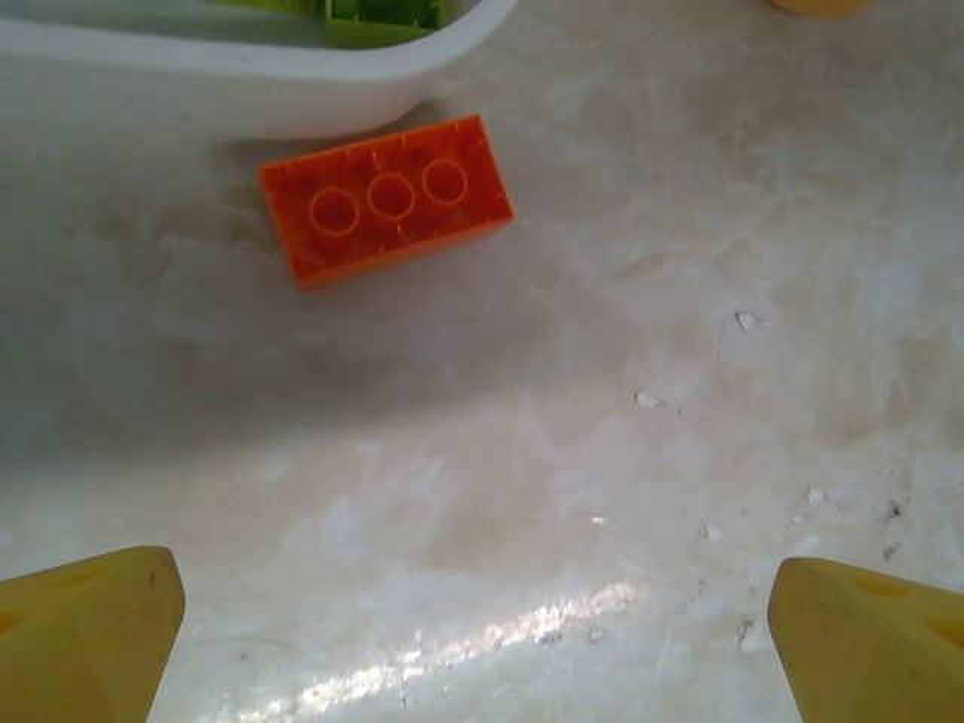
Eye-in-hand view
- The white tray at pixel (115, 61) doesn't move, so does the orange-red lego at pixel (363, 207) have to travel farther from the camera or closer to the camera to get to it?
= closer
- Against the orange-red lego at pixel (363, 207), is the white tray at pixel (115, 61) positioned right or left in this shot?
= left
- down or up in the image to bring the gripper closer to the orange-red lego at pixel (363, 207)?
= up
